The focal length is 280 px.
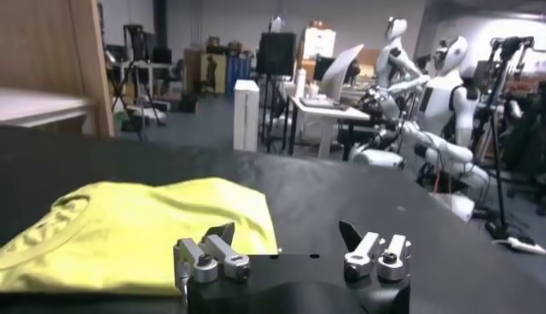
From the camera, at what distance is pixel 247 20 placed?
711.0 cm

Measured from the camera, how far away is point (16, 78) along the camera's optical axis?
1.413 metres

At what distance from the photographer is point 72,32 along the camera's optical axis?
4.615 ft

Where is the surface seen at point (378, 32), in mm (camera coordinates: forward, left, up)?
(6901, -2558, 3183)

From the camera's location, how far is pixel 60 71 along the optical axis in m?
1.428

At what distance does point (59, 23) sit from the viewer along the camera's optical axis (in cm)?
139.4

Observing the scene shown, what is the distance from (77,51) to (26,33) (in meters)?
0.248

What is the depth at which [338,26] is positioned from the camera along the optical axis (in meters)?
6.912

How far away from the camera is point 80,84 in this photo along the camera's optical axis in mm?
1453

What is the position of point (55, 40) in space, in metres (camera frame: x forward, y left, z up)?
(1.404, 1.106, 0.611)

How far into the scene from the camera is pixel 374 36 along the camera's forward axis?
6.919 meters

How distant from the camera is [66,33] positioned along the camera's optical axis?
4.606 feet

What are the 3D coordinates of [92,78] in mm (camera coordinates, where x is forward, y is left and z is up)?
(1432, 939, 426)
